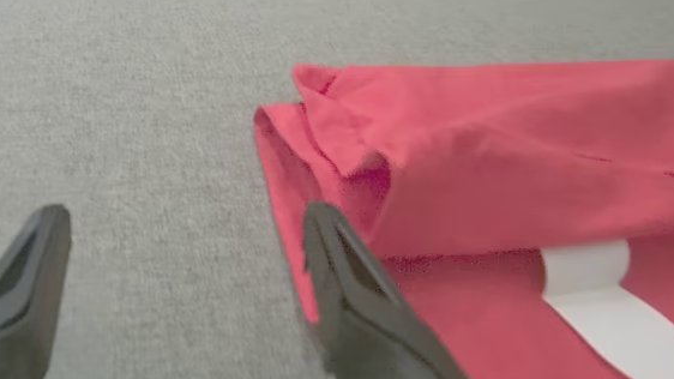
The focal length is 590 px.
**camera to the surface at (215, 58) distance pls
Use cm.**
25.7 centimeters

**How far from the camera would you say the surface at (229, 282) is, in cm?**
16.4 centimeters

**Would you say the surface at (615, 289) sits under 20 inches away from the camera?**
Yes

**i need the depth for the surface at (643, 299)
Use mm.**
182 millimeters

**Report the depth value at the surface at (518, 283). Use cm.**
17.7 centimeters

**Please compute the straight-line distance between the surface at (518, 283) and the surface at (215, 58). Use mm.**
154 millimeters

